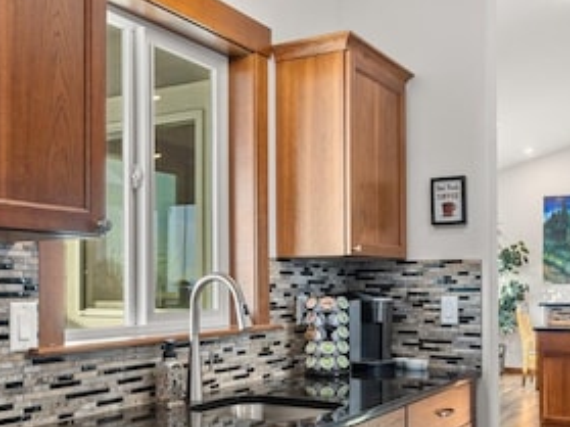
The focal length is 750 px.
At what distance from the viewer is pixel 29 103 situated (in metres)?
1.44

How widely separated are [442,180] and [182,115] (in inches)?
46.1

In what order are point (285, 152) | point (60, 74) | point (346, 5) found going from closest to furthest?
point (60, 74) < point (285, 152) < point (346, 5)

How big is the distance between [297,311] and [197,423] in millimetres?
1146

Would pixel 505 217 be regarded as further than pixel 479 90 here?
Yes

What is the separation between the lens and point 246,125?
2.84 metres

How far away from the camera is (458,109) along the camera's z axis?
3.20 metres

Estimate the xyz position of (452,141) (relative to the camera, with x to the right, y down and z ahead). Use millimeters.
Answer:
(701, -295, 3206)

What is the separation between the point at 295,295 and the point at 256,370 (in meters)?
0.40

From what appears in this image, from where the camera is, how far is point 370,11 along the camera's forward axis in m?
3.45

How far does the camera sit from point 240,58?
286 cm

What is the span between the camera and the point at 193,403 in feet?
7.21

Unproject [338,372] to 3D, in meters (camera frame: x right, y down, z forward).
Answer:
(0.21, 0.62, 2.88)

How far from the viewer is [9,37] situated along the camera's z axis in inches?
55.7

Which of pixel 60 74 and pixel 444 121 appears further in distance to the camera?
pixel 444 121

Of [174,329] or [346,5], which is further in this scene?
[346,5]

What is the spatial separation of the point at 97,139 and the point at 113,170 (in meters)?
0.72

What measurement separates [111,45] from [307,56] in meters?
0.82

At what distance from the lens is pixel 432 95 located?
3.26 meters

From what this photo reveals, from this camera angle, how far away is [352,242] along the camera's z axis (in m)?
2.80

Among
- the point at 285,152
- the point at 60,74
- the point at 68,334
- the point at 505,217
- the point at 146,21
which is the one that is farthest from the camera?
the point at 505,217

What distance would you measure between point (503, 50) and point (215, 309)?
3.83m

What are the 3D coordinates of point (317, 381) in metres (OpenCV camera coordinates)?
(0.12, 0.62, 2.74)
